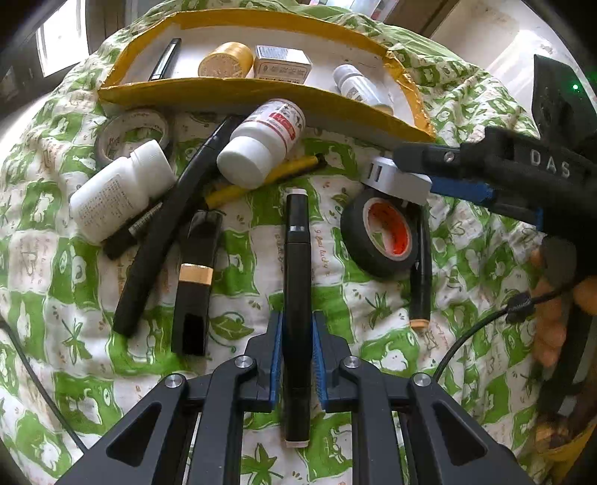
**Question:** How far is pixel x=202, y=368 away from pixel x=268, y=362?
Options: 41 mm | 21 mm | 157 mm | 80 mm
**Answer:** 41 mm

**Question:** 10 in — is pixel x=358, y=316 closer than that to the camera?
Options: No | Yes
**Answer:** Yes

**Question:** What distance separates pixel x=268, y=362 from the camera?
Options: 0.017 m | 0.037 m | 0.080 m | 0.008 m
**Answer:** 0.080 m

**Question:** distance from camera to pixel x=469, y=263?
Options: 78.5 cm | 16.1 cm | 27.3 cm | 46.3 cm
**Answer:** 16.1 cm

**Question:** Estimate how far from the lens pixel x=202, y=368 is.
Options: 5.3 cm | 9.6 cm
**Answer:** 9.6 cm

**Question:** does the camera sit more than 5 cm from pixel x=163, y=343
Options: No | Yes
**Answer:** Yes

